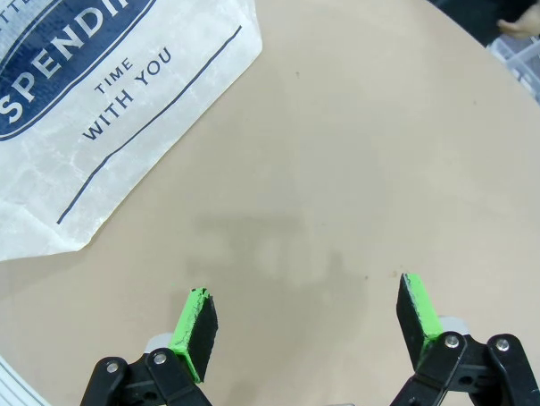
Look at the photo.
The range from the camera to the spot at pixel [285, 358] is 0.241 m.
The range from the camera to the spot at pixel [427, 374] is 0.072 m.
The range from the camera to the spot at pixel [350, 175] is 0.267 m.
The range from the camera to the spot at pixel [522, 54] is 1.279 m.
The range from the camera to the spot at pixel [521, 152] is 0.295 m.
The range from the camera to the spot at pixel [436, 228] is 0.269 m.
